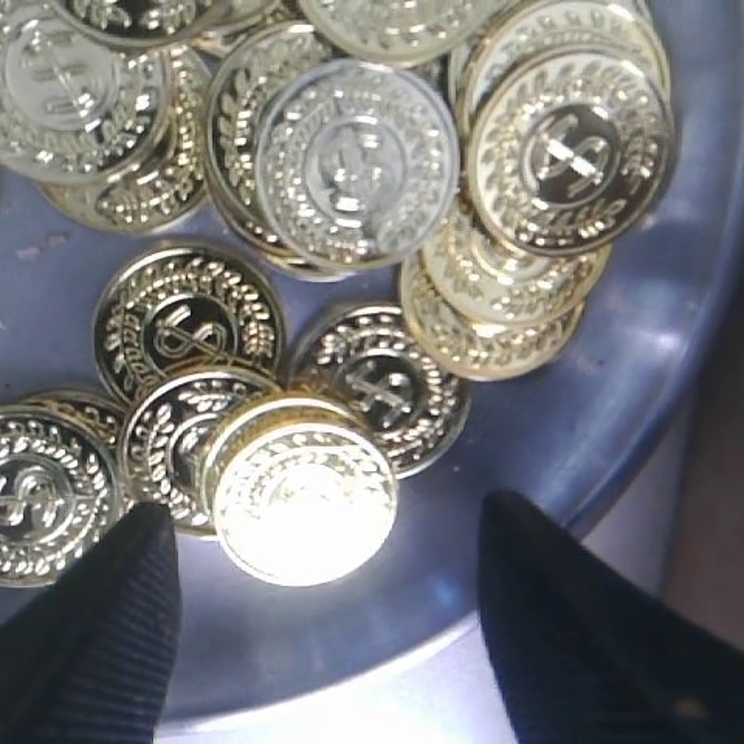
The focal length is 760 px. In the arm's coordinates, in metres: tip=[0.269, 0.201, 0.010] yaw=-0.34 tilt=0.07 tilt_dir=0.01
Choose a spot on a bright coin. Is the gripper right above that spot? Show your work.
Bright coin: at (304, 502)
Spot straight below the gripper: (315, 492)
Gap right in the picture ≈ -0.002 m
Gap up in the picture ≈ -0.003 m
Picture right, in the arm's axes = (cos(yaw), sin(yaw)) = (cos(-0.34), sin(-0.34)) = (0.943, -0.333)
Picture up, in the arm's axes = (-sin(yaw), cos(yaw)) = (0.333, 0.943)
Move = gap right × picture right + gap up × picture up = -0.002 × (0.943, -0.333) + (-0.003) × (0.333, 0.943) = (-0.003, -0.002) m
Target = tip + move = (0.269, 0.201) + (-0.003, -0.002) = (0.266, 0.199) m
Length of the move = √((-0.003)² + (-0.002)²) = 0.004 m
Lined up (within 0.02 m)? 0.004 < 0.02, so yes
